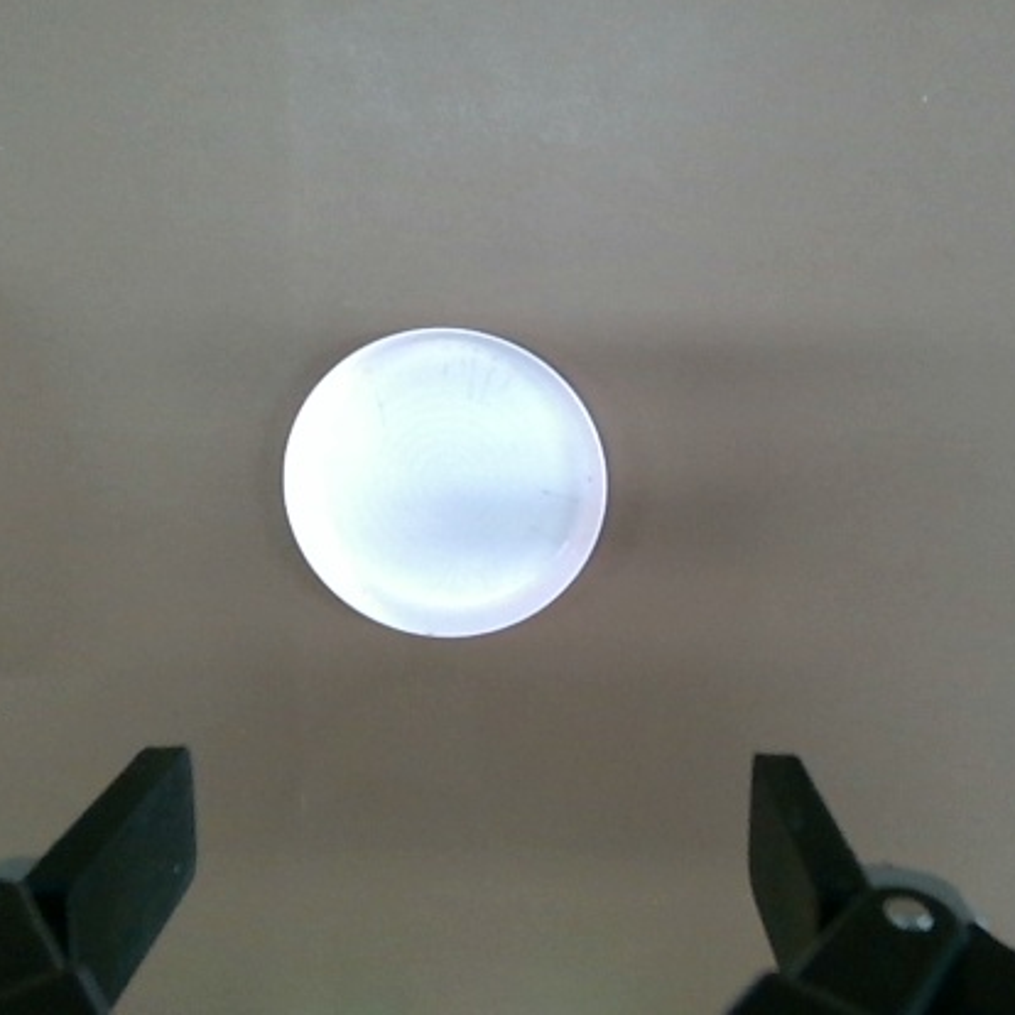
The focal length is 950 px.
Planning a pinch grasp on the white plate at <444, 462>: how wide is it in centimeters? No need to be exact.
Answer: Around 18 cm across.
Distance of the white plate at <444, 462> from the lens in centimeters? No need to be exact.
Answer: It's roughly 56 cm from the lens.
